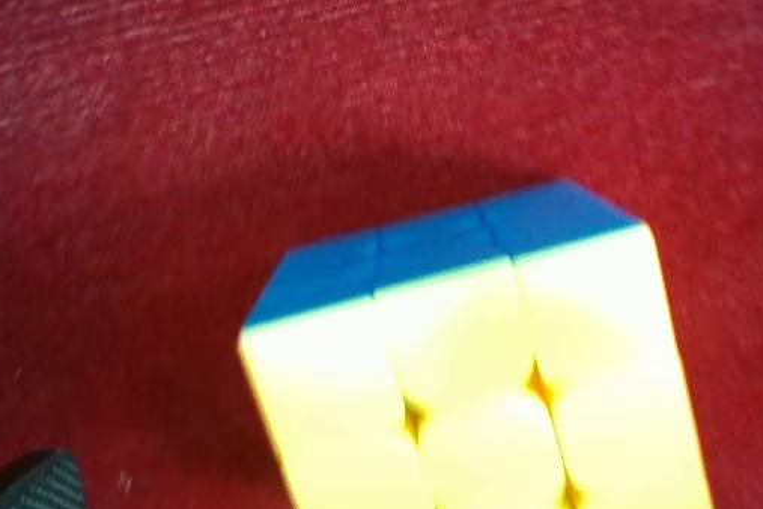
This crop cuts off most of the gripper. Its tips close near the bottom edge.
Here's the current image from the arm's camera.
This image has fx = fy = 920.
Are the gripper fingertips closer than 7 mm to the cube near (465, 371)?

No.

